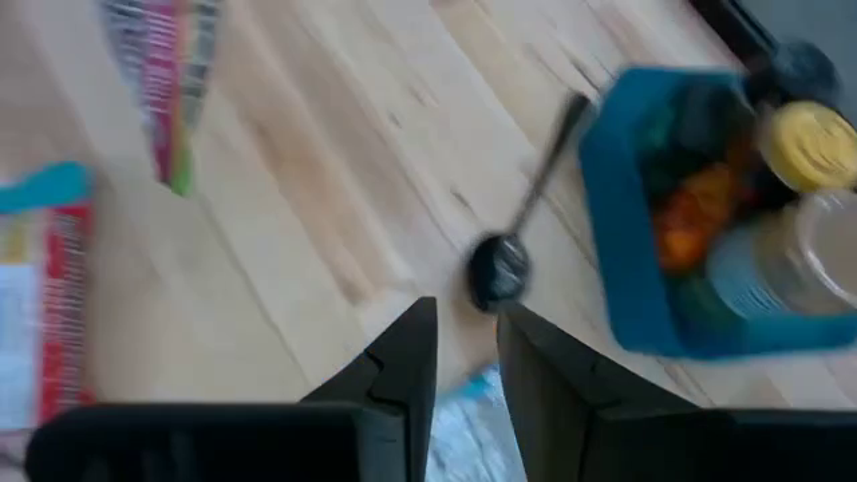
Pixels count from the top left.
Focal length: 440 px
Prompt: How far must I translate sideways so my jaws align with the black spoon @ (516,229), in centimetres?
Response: 5.1 to the right

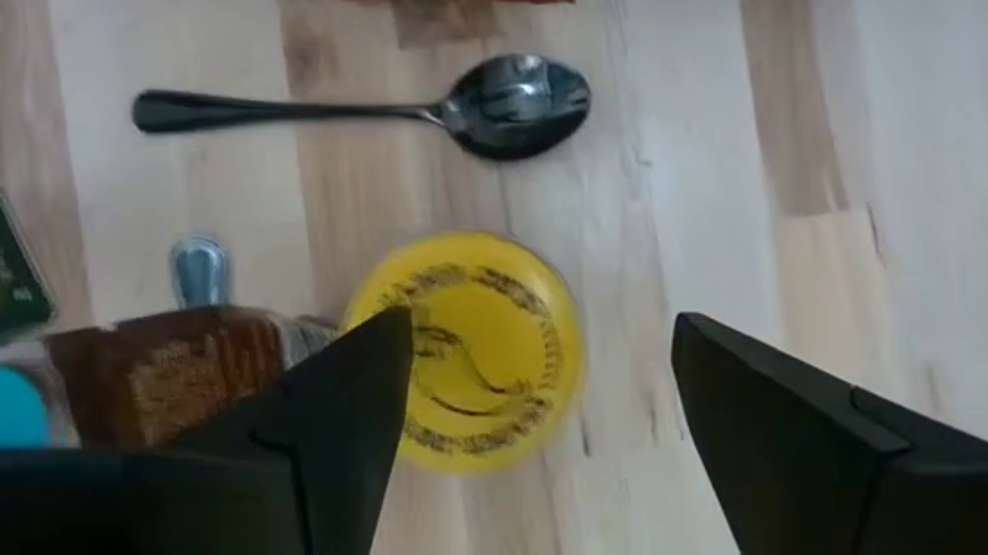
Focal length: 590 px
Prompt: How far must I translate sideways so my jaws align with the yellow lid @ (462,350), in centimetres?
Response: 1.6 to the left

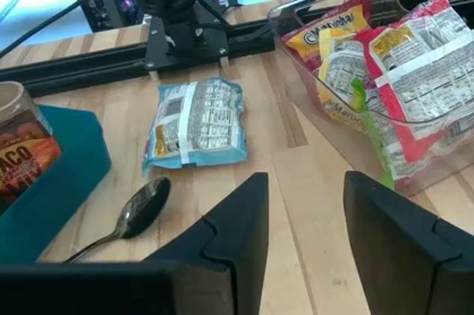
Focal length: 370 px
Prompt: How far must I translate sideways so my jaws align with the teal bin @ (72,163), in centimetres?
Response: 21.3 to the left

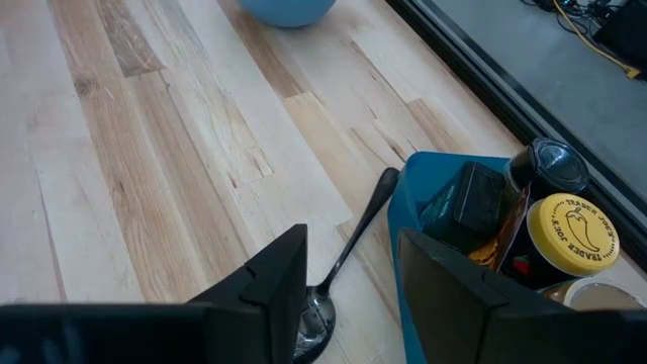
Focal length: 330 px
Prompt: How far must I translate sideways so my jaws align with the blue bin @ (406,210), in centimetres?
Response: 5.0 to the right

